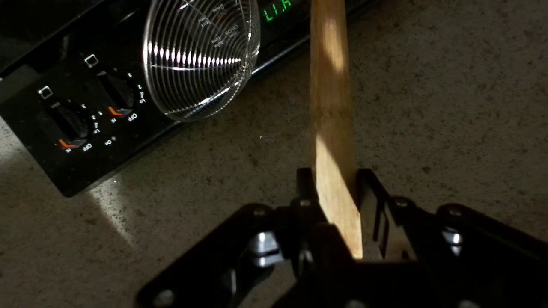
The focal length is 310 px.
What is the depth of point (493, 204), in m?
0.46
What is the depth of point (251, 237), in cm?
10.7
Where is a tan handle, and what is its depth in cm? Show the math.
Position in the image: (334, 161)
Opposite edges: (312, 130), (352, 128)
Size in the image = √((352 - 312)² + (130 - 128)²) = 40 px
Real size ≈ 2.2 cm
Distance = focal length × real size / size in the image = 310 × 2.2 / 40 = 17.1 cm
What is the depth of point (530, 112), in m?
0.46
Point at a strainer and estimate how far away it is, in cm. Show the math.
Position in the image: (202, 32)
Opposite edges: (143, 60), (255, 60)
Size in the image = 255 - 143 = 112 px
Real size ≈ 13.1 cm
Distance = focal length × real size / size in the image = 310 × 13.1 / 112 = 36.3 cm
